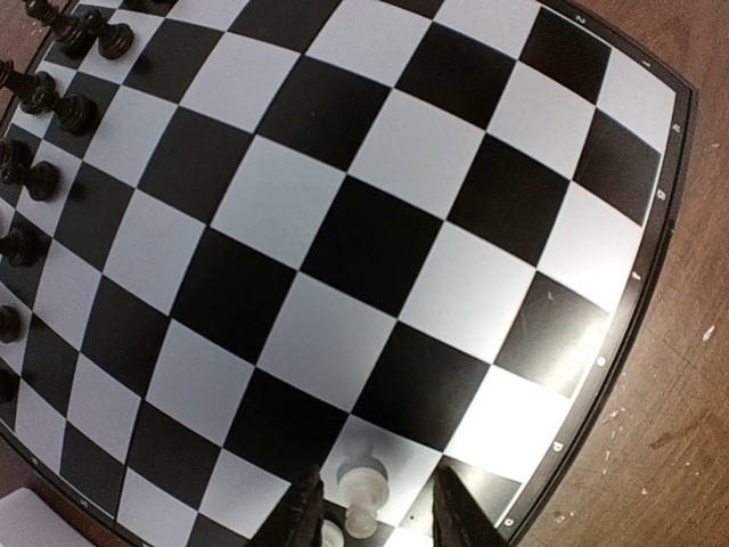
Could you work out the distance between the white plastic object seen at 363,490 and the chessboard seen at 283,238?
7.9 cm
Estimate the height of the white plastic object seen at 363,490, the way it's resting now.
4.0 cm
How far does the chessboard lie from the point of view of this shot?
10.9 cm
